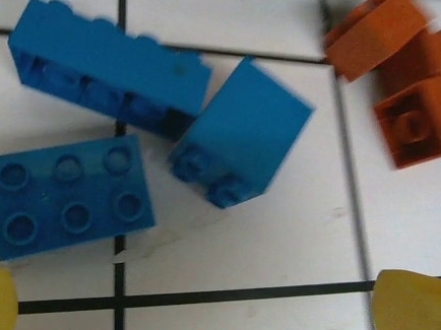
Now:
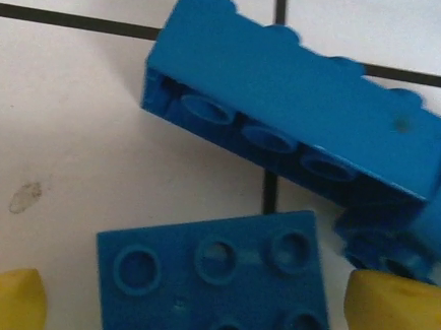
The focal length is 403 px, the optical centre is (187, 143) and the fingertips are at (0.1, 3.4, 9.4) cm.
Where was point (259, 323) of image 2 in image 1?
[99, 202]
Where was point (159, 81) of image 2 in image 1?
[28, 63]
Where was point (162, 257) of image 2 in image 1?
[30, 166]
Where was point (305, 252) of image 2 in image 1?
[129, 157]
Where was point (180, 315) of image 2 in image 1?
[45, 202]
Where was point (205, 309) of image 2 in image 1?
[63, 197]
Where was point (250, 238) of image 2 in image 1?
[91, 153]
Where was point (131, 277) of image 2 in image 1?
[9, 180]
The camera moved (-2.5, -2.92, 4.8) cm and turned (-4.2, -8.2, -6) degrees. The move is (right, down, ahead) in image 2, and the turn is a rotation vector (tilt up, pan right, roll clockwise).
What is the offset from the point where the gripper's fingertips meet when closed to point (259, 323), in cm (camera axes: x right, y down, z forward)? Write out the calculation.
Same point in image 1: (99, 202)
Lens distortion: small
Corrected for the turn = (99, 202) rotated by (4.2, 8.2, 6) degrees = (154, 165)
Disparity in y = 165 - 323 = -158 px
Pixels from centre = 165 - 143 = 22 px
Depth = (focal length · move down - pixels from centre · move ahead) / disparity = (403 · (-2.92) - 22 · 4.8) / (-158) = (-1176.76 - 105.6) / (-158) = -1282.36 / (-158) = 8.1 cm
Right of the camera = (x - centre x) · depth / focal length = (259 - 187) · 8.1 / 403 = 1.4 cm
Down from the camera = (y - centre y) · depth / focal length = (323 - 143) · 8.1 / 403 = 3.6 cm
From the fingertips = (right, down, depth) - fingertips = (1.4, 3.6, 8.1) - (0.1, 3.4, 9.4) = (1.3, 0.2, -1.3) cm
Between the fingers? yes
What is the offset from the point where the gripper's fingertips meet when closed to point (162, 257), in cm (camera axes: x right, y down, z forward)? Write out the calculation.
Same point in image 1: (30, 166)
Lens distortion: small
Corrected for the turn = (30, 166) rotated by (4.2, 8.2, 6) degrees = (93, 123)
Disparity in y = 123 - 257 = -134 px
Pixels from centre = 123 - 143 = -20 px
Depth = (focal length · move down - pixels from centre · move ahead) / disparity = (403 · (-2.92) - (-20) · 4.8) / (-134) = (-1176.76 - (-96)) / (-134) = -1080.76 / (-134) = 8.1 cm
Right of the camera = (x - centre x) · depth / focal length = (162 - 187) · 8.1 / 403 = -0.5 cm
Down from the camera = (y - centre y) · depth / focal length = (257 - 143) · 8.1 / 403 = 2.3 cm
From the fingertips = (right, down, depth) - fingertips = (-0.5, 2.3, 8.1) - (0.1, 3.4, 9.4) = (-0.6, -1.1, -1.3) cm
Between the fingers? maybe
